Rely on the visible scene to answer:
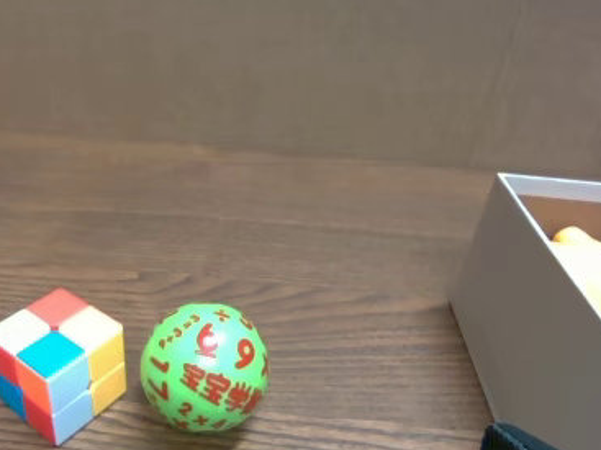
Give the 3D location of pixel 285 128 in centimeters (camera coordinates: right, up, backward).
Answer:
(-1.8, 10.5, -59.3)

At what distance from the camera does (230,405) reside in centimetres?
24.2

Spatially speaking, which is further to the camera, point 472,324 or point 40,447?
point 472,324

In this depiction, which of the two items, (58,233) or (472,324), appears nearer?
(472,324)

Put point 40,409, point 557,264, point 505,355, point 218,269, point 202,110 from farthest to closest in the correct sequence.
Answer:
point 202,110 → point 218,269 → point 505,355 → point 557,264 → point 40,409

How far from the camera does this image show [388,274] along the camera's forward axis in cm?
42.6

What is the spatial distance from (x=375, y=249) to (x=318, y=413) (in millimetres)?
188

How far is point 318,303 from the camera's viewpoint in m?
0.380

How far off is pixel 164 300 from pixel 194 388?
13.3 cm

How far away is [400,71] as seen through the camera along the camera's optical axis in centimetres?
57.1

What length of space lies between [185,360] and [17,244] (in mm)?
233

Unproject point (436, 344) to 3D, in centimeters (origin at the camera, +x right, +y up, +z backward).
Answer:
(8.8, -7.9, -36.2)

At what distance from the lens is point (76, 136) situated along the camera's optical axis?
58.0cm

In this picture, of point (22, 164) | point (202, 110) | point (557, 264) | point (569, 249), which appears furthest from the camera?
point (202, 110)

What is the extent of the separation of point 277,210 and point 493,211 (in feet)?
0.652

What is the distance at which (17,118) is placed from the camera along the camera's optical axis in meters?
0.564

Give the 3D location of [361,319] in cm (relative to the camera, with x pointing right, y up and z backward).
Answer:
(4.0, -6.6, -37.3)

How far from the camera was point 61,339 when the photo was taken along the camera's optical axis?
245 millimetres

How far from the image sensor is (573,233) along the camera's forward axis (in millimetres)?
365

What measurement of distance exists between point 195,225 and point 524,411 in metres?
0.281

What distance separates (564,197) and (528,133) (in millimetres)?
279

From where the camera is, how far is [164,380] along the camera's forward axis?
240 mm

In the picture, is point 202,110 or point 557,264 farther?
point 202,110
